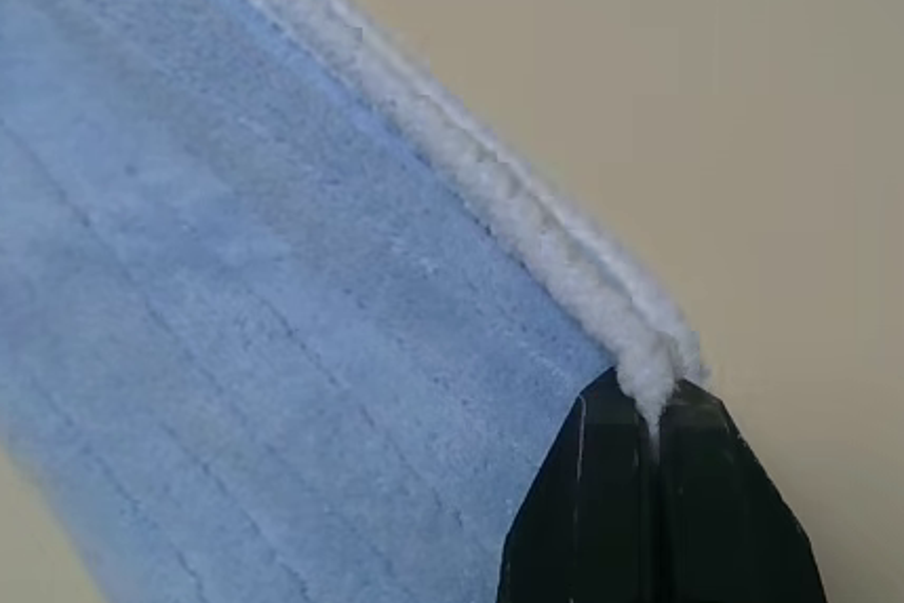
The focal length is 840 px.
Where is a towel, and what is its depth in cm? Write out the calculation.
Position in the image: (281, 329)
Opposite edges: (10, 445), (391, 48)
Size in the image = √((391 − 10)² + (445 − 48)²) = 550 px
Real size ≈ 9.5 cm
Distance from the camera = focal length × real size / size in the image = 840 × 9.5 / 550 = 14.5 cm
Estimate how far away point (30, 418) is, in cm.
13.5
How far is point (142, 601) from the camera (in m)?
0.126
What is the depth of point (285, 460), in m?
0.133
